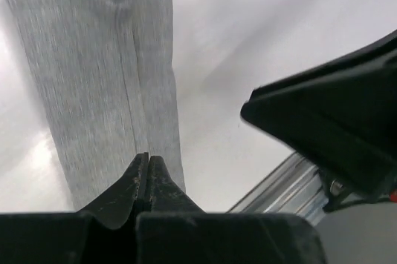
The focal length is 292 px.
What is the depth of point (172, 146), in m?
0.249
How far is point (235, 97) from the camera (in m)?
0.265
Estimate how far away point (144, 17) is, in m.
0.206
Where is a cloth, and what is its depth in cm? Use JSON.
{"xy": [100, 72], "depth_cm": 20.5}
